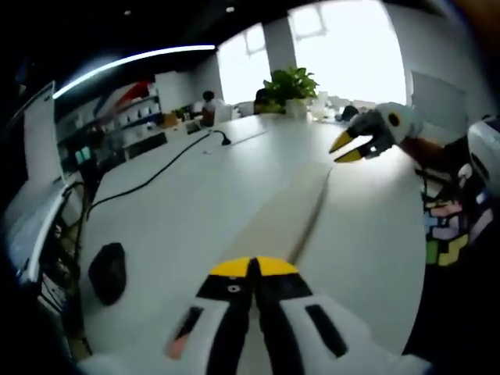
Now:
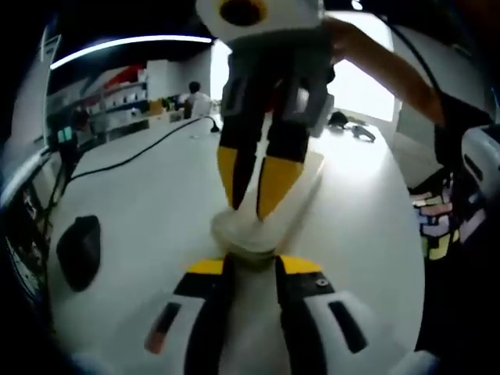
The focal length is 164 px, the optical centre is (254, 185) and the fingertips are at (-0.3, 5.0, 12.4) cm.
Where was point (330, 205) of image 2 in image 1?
[340, 209]
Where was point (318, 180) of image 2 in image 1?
[327, 184]
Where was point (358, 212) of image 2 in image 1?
[366, 215]
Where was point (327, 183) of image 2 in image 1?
[337, 186]
